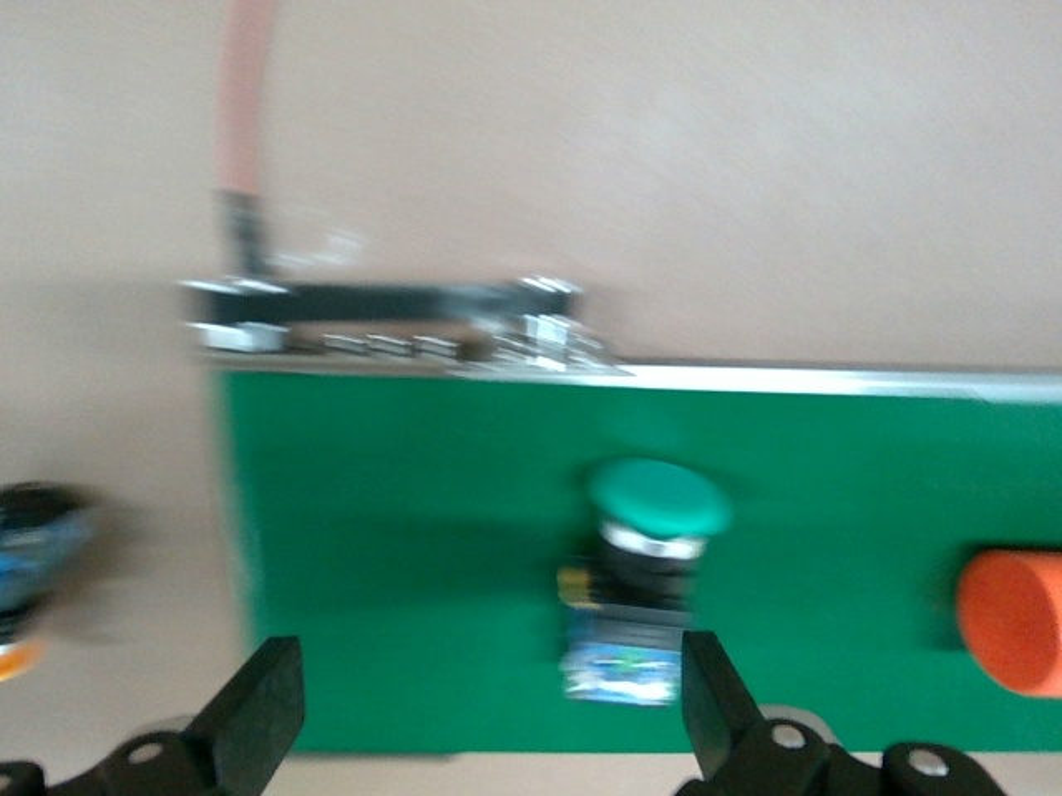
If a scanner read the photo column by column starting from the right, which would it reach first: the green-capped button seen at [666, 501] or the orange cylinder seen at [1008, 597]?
The orange cylinder
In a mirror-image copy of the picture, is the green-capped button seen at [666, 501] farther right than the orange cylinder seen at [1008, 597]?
Yes
